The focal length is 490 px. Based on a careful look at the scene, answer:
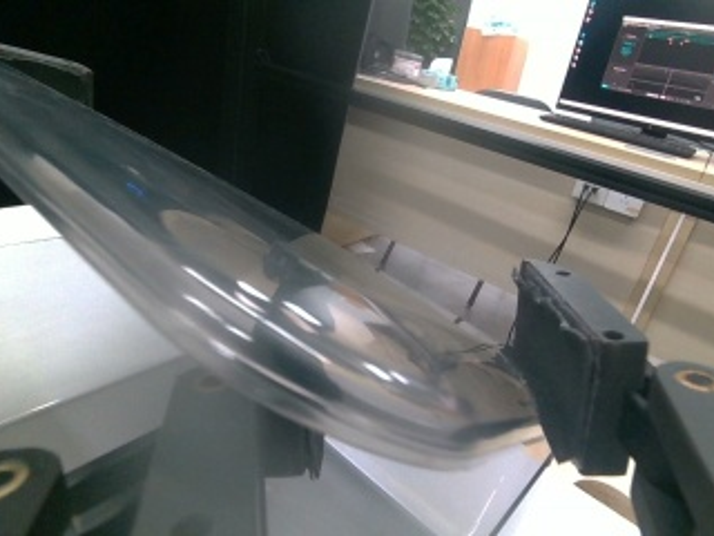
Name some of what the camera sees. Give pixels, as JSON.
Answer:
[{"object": "lid", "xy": [248, 291]}]

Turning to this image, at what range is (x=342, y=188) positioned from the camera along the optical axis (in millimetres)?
1800

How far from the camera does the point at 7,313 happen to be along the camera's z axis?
0.342 meters

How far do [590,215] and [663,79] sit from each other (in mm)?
510

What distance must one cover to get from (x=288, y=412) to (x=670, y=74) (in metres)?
1.669

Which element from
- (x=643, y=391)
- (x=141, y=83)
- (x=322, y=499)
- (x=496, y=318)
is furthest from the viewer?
(x=496, y=318)

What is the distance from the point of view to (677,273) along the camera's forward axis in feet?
3.851

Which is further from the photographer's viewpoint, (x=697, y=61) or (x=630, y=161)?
(x=697, y=61)

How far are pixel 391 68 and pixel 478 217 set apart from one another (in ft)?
2.729

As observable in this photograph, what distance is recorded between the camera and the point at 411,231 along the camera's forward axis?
1.645m

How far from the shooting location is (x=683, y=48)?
1306mm

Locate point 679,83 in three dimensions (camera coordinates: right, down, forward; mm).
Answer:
(930, -531, 1334)

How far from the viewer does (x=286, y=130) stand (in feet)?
4.549

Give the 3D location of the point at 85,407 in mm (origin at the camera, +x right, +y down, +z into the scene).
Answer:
(-151, 78, 277)

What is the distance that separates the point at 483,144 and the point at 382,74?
3.240 feet

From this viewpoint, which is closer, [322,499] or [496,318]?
[322,499]

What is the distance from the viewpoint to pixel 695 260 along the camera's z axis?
1.142 m

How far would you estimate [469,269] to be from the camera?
5.042ft
